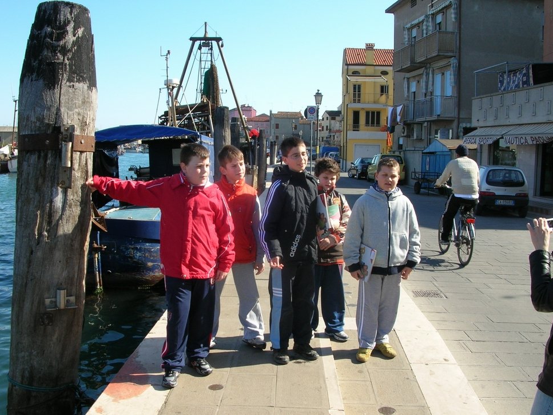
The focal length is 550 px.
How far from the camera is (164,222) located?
4122 mm

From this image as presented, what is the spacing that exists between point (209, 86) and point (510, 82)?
42.7 ft

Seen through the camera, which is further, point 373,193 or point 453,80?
point 453,80

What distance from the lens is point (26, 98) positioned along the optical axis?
4013mm

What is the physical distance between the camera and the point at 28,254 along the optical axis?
3987mm

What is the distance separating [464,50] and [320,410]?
94.9ft

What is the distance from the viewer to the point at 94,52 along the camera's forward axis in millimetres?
4223

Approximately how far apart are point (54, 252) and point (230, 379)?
1596mm

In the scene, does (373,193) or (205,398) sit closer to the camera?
(205,398)

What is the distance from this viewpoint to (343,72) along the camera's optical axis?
6034 cm

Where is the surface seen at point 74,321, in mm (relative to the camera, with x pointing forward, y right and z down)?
(4216, -1550, 876)

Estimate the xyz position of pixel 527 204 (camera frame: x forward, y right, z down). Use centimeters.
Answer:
(1628, 743, -10)

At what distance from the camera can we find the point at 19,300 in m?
4.05

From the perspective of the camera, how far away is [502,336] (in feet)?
18.7

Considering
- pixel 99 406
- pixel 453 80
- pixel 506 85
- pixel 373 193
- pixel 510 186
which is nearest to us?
pixel 99 406

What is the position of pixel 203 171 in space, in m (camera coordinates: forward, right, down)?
(4.15, -0.55, -0.27)

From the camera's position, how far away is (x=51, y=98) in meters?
3.97

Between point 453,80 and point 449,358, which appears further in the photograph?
point 453,80

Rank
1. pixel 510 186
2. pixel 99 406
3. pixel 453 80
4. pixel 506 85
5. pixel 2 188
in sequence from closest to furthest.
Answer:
pixel 99 406
pixel 510 186
pixel 506 85
pixel 453 80
pixel 2 188

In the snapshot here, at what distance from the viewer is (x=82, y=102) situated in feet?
13.4

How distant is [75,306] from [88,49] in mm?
1935

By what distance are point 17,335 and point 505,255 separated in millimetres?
8686

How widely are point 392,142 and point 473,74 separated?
37.0 feet
